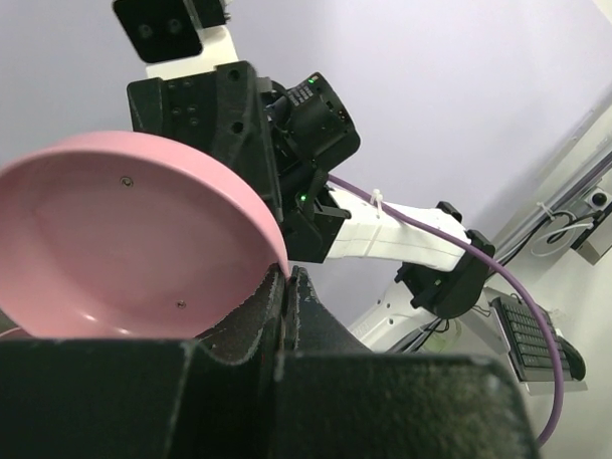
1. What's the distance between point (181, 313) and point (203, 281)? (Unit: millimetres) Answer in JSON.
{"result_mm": 22}
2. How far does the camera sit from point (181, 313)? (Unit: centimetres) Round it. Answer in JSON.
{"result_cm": 18}
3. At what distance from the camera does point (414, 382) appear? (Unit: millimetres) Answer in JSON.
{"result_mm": 31}
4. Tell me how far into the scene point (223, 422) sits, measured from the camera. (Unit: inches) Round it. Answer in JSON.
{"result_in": 2}
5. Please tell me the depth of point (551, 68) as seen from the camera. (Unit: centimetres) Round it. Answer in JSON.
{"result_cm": 70}
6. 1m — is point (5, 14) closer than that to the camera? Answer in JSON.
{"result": true}
